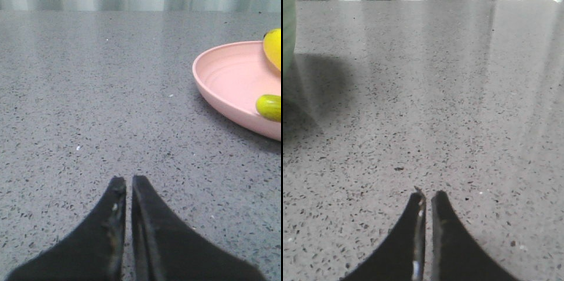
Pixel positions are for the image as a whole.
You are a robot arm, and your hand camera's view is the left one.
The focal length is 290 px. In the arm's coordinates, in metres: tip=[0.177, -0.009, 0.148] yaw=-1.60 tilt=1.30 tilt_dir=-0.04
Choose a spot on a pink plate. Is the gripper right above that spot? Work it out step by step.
Pink plate: at (227, 88)
Going straight down, the gripper lands at: (121, 265)
Gap right in the picture ≈ 0.105 m
Gap up in the picture ≈ 0.188 m
Picture right, in the arm's axes = (cos(yaw), sin(yaw)) = (cos(-1.60), sin(-1.60)) = (-0.029, -1.000)
Picture up, in the arm's axes = (-sin(yaw), cos(yaw)) = (1.000, -0.029)
Move = gap right × picture right + gap up × picture up = 0.105 × (-0.029, -1.000) + 0.188 × (1.000, -0.029) = (0.185, -0.110) m
New position = tip + move = (0.177, -0.009) + (0.185, -0.110) = (0.362, -0.119) m
Length of the move = √(0.185² + (-0.110)²) = 0.215 m
Lined up (within 0.02 m)? 0.215 ≥ 0.02, so no
